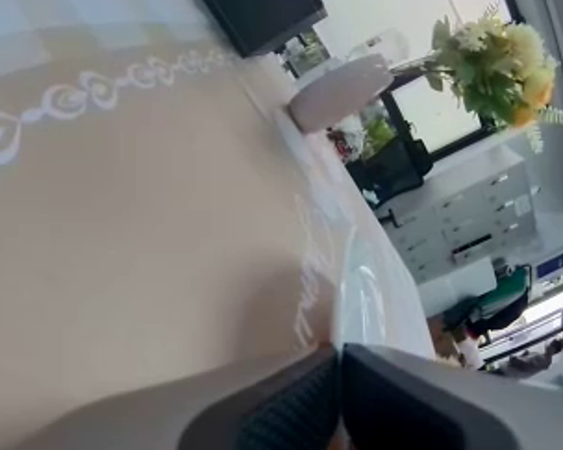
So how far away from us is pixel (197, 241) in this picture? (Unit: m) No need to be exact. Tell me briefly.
Its depth is about 0.12 meters.

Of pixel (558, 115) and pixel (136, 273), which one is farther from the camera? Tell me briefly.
That would be pixel (558, 115).

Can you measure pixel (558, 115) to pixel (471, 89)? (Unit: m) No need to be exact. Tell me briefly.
The distance is about 0.11 meters.

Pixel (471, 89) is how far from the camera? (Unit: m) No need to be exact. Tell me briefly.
About 0.22 meters from the camera.

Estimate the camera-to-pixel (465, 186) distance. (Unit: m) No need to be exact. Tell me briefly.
It's roughly 1.92 meters from the lens.

